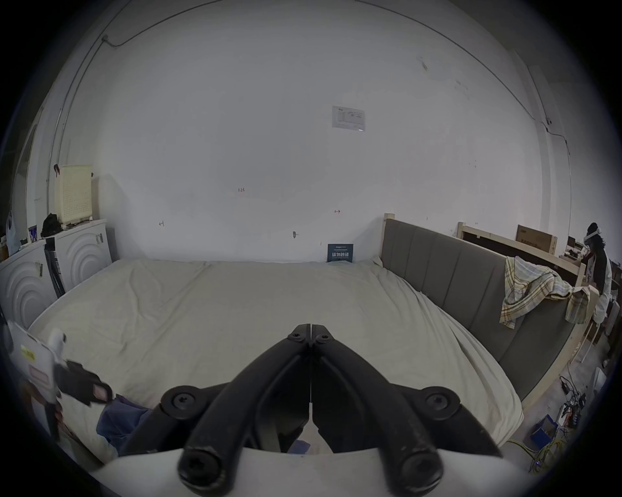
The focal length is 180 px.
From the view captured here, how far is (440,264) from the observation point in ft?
1.99

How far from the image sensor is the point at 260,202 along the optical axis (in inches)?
43.08

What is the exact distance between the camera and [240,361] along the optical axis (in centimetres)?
41.1

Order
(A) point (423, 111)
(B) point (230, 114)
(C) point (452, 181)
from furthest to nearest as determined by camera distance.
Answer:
(C) point (452, 181)
(A) point (423, 111)
(B) point (230, 114)

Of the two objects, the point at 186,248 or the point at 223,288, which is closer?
the point at 223,288

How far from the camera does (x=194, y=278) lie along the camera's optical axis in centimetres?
82.6

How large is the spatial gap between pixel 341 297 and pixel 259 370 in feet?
2.35

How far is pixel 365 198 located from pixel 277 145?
2.162 feet

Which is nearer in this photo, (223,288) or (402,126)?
(223,288)

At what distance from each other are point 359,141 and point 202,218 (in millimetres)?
1150

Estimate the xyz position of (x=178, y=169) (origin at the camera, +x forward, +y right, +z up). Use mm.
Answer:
(957, -899, 540)

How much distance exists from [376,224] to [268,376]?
4.151 feet

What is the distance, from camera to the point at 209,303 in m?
0.64

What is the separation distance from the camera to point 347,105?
97.0 centimetres

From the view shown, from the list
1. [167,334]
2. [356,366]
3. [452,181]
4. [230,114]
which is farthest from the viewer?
[452,181]

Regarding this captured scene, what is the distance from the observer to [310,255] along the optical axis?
1221 mm

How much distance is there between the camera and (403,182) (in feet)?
3.79

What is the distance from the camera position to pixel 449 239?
578 mm

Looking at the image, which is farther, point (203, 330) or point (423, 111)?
point (423, 111)

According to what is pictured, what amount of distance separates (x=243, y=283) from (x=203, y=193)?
2.208 ft

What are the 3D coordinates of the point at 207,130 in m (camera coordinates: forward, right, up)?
(0.916, -0.678, 0.771)

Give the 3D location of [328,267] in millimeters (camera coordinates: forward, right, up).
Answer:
(1105, 103, -111)

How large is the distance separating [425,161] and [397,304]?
1132 millimetres
